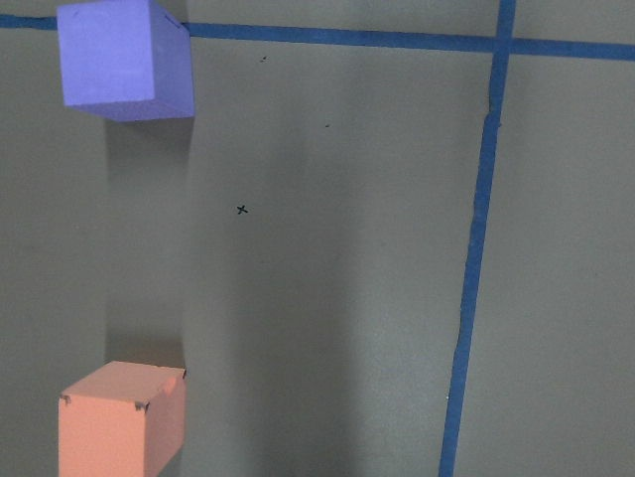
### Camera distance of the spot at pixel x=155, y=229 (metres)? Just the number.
0.340

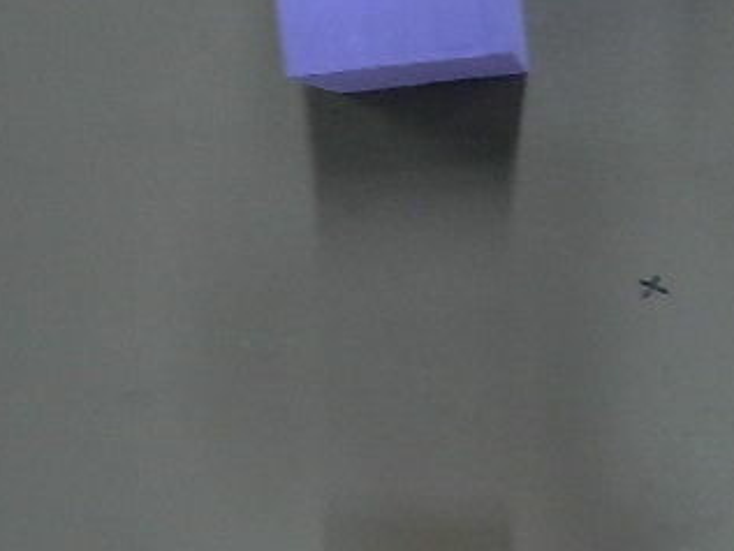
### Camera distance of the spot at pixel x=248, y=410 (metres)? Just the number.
0.352

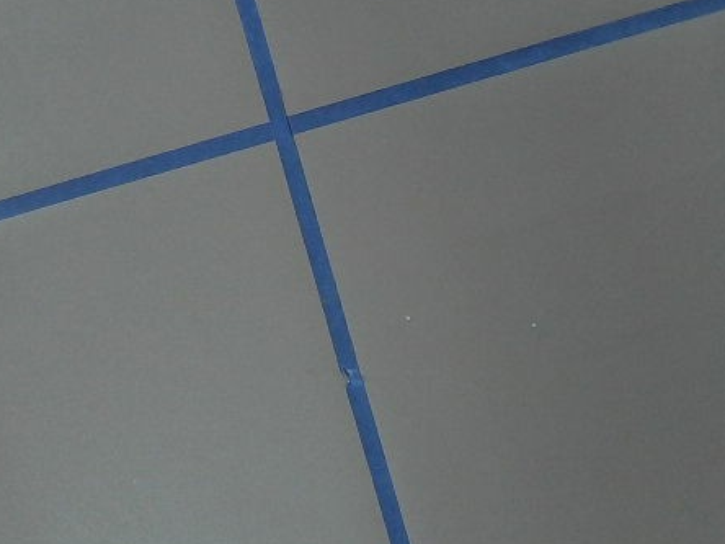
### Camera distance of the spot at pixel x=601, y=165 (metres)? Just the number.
0.393

